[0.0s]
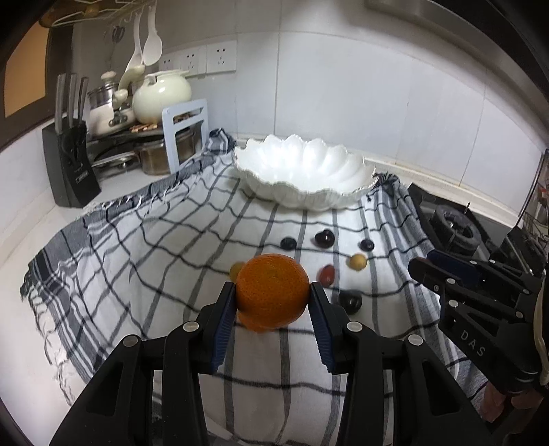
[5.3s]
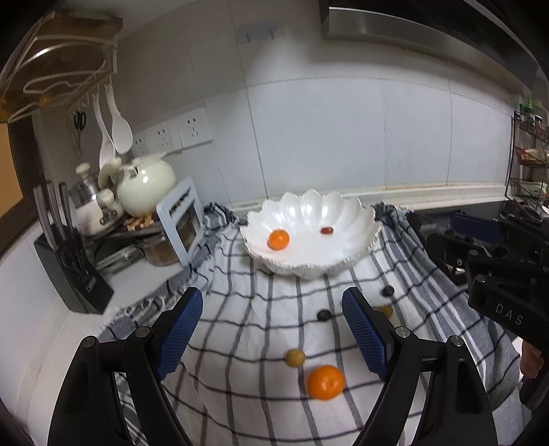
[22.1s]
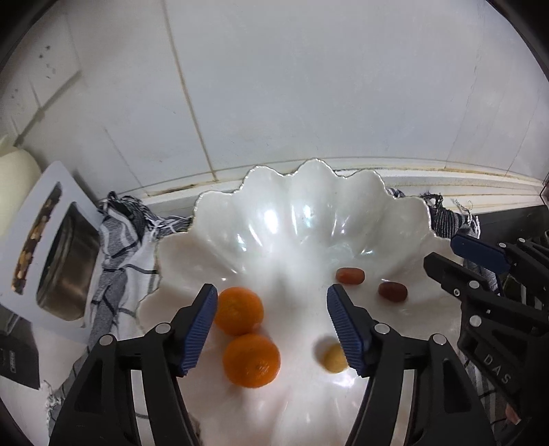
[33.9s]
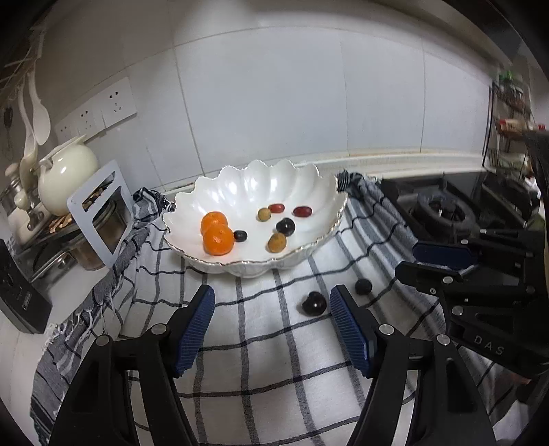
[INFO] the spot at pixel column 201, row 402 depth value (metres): 0.155
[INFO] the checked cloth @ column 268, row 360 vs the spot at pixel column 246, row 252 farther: spot at pixel column 246, row 252
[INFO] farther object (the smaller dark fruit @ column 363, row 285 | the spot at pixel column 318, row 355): smaller dark fruit @ column 363, row 285
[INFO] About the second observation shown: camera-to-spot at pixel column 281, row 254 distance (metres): 0.437
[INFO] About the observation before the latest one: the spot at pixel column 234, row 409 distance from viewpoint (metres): 0.122
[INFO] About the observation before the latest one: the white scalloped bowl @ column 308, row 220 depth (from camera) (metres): 0.230
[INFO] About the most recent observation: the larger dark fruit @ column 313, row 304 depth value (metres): 0.217
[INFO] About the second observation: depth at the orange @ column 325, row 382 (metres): 0.188
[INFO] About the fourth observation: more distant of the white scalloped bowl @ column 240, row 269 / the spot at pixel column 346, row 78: spot at pixel column 346, row 78
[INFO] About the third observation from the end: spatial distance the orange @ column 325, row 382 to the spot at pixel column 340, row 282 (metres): 0.197
